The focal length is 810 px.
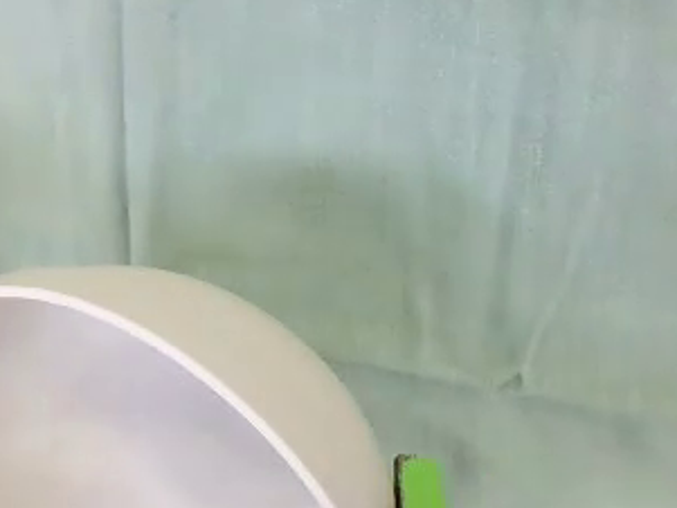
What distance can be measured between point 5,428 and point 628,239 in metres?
0.137

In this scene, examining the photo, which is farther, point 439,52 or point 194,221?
point 194,221

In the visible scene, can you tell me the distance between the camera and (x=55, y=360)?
15.6 cm

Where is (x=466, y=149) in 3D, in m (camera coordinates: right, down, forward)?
(0.027, -0.022, 0.172)

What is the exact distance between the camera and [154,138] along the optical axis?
0.660 ft

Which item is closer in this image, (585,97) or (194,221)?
(585,97)

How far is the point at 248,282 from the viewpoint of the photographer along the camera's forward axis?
0.204m

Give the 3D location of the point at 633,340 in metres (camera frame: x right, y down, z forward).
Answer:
(0.064, 0.019, 0.170)

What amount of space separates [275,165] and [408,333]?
5.0 centimetres

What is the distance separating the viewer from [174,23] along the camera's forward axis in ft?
0.615

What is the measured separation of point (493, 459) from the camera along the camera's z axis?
0.191 metres

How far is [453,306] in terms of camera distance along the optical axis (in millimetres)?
183

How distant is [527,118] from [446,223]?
30 millimetres

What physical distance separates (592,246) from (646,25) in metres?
0.048

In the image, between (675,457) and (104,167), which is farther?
(104,167)

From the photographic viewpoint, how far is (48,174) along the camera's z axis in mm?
219

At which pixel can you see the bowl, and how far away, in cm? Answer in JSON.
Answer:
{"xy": [104, 457], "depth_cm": 16.7}

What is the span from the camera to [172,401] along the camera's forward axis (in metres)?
0.160
